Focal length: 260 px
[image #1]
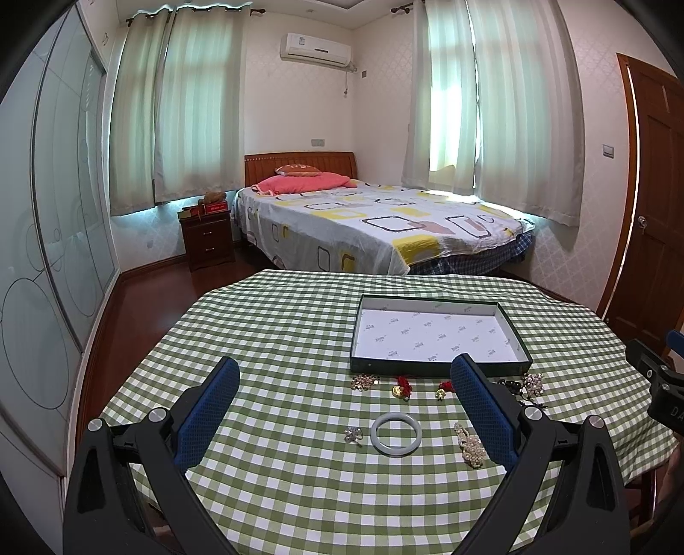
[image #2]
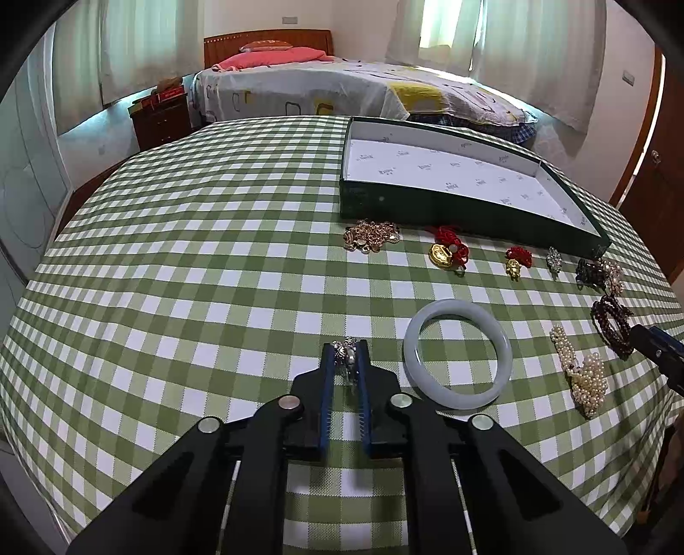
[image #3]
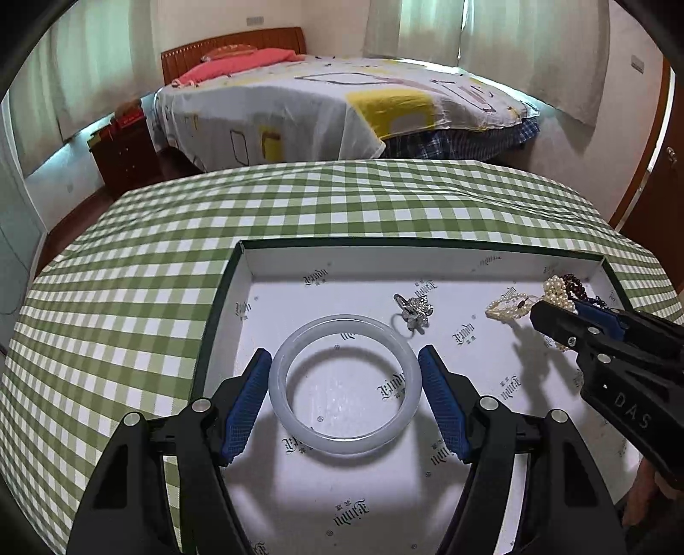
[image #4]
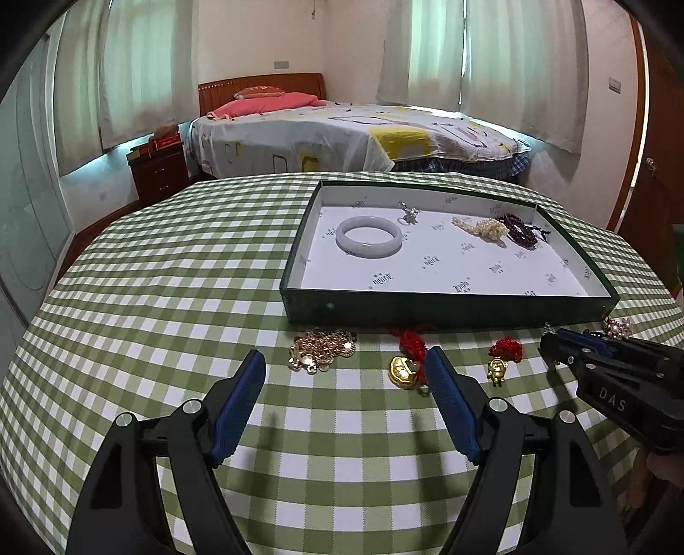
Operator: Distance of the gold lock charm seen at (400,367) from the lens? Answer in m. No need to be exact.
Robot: Estimated at 0.16 m.
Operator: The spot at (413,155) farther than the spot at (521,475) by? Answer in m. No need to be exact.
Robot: My estimate is 0.52 m.
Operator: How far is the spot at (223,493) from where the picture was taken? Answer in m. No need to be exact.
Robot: Estimated at 0.10 m.
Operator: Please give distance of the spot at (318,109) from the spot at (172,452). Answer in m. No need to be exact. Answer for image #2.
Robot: Around 0.86 m, point to point.
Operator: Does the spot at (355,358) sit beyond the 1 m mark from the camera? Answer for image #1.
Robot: No.
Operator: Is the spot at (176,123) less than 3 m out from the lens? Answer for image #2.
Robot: Yes.
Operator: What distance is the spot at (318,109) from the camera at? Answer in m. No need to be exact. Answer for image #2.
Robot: About 0.67 m from the camera.
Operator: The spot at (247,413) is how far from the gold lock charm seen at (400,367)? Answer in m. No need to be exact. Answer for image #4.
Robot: Just about 0.10 m.
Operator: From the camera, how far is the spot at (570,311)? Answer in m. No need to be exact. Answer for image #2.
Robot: 0.17 m.
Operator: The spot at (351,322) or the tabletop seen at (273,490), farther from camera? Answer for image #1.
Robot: The spot at (351,322) sits farther back.
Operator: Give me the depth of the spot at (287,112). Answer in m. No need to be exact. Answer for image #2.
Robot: Somewhere near 0.78 m.
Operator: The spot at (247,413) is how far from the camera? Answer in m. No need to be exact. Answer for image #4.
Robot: 0.09 m or so.
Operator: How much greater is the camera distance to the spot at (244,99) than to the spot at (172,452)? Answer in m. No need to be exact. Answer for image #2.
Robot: It's 0.90 m deeper.
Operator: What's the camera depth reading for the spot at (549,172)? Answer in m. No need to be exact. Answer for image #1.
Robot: The spot at (549,172) sits about 1.27 m away.
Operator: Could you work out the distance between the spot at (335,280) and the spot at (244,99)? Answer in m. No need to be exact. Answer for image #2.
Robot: Somewhere around 1.27 m.
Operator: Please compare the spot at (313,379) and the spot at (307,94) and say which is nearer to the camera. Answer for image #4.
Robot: It looks like the spot at (313,379) is nearer.
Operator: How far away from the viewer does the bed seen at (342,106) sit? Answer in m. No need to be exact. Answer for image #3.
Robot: I'd say 0.33 m.
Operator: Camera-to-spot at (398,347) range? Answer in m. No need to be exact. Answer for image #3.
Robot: It's 0.12 m away.
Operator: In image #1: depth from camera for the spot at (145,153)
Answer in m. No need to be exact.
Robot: 1.57 m.
